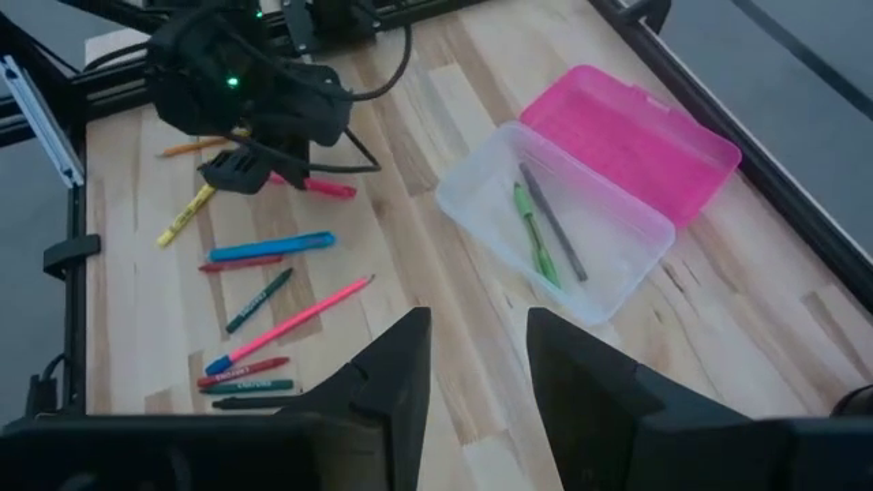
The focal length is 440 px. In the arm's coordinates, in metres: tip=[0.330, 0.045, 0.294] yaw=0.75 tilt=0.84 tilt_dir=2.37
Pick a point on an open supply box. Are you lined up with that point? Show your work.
Open supply box: at (600, 192)
Where the gripper would land if it went straight down: (467, 436)
Error right in the image ≈ 0.145 m
Error up in the image ≈ 0.232 m
Image right, in the arm's axes = (cos(yaw), sin(yaw)) = (cos(0.75), sin(0.75)) = (0.732, 0.682)
Image up, in the arm's axes = (-sin(yaw), cos(yaw)) = (-0.682, 0.732)
Move = error right × image right + error up × image up = 0.145 × (0.732, 0.682) + 0.232 × (-0.682, 0.732) = (-0.052, 0.269) m
Goal = tip + move = (0.330, 0.045) + (-0.052, 0.269) = (0.278, 0.314) m
Length of the move = √((-0.052)² + 0.269²) = 0.274 m
Lined up (within 0.02 m)? 0.274 ≥ 0.02, so no
